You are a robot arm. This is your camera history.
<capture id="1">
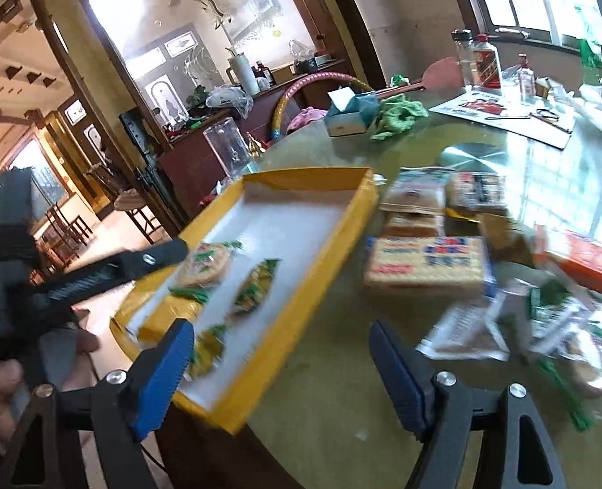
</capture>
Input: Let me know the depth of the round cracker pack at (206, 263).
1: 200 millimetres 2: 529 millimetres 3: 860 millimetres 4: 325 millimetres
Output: 4
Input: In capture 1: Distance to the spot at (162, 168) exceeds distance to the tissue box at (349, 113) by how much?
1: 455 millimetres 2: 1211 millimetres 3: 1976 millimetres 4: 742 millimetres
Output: 4
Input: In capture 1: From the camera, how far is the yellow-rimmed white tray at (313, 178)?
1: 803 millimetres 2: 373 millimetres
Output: 2
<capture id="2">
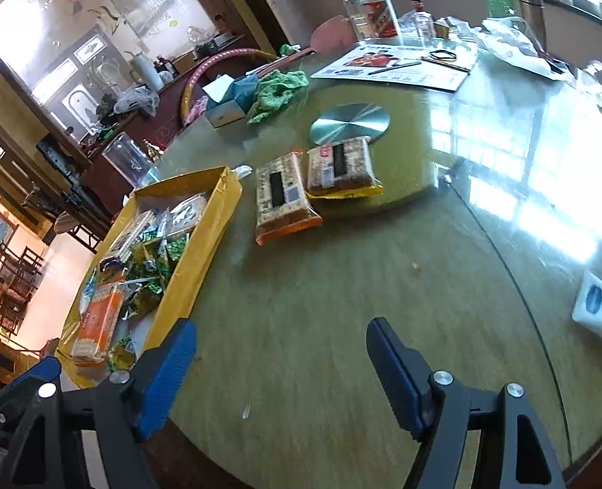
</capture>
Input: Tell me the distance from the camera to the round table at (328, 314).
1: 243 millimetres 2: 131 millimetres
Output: 1
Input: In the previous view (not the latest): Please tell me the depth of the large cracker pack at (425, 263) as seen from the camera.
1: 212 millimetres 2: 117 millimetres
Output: 1
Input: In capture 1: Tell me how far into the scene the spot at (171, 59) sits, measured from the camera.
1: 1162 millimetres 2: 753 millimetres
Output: 1
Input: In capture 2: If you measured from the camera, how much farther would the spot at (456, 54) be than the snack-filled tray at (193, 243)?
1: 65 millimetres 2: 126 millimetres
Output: 2
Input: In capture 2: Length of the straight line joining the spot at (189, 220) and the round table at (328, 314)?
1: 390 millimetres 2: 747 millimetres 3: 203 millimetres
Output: 3
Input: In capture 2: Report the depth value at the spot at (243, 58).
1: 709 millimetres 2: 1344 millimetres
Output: 2
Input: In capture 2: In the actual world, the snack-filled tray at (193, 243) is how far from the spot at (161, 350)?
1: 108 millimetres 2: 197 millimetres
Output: 2
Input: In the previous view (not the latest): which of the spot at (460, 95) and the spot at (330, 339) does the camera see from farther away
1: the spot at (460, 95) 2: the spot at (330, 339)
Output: 1
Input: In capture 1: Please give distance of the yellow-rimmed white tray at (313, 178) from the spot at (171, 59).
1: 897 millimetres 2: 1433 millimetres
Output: 2
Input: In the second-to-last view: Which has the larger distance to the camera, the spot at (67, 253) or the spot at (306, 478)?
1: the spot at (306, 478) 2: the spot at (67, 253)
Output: 2
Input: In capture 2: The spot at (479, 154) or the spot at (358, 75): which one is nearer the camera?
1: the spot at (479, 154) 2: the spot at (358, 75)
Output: 1
